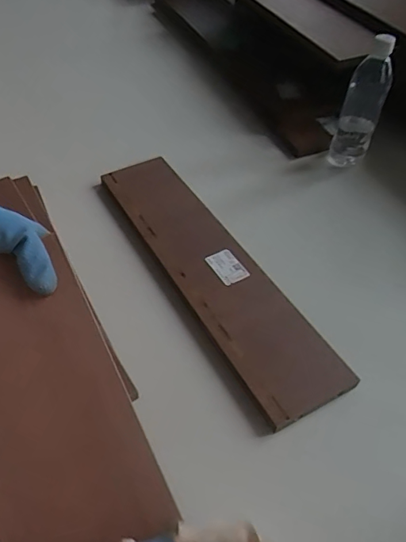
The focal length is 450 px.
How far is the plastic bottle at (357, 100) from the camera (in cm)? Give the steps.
Edge pixels: (388, 34), (340, 167)
Real size: about 24.4 cm
Size in pixels = sqrt((388 - 340)^2 + (167 - 34)^2) = 141 px
Distance = focal length * real size / size in pixels = 450 * 24.4 / 141 = 77.9 cm
